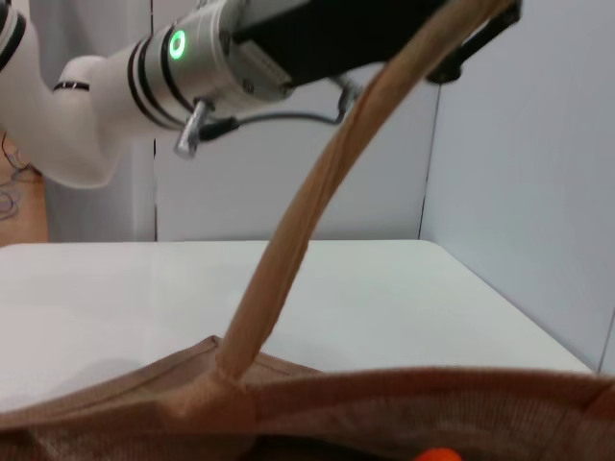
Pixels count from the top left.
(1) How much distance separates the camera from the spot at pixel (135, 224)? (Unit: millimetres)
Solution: 752 millimetres
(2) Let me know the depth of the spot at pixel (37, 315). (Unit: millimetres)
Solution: 541 millimetres
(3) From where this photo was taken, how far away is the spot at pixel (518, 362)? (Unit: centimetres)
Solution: 52.0 centimetres
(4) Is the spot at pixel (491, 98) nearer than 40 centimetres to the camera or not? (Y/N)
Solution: N
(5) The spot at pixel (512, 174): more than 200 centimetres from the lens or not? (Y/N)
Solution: N
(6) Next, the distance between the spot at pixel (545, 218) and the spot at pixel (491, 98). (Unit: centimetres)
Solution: 17.7 centimetres
